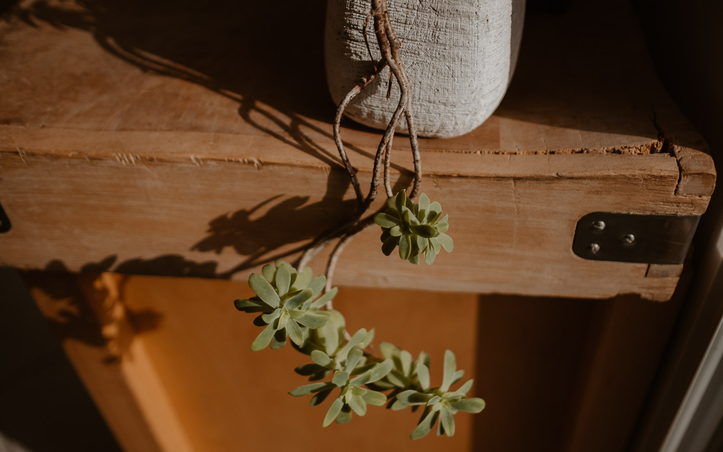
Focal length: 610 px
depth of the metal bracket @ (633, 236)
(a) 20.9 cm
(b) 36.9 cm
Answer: (b)
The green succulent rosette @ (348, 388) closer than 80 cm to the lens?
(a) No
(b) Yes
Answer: (b)
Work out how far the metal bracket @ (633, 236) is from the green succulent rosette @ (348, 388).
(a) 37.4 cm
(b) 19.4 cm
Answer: (b)
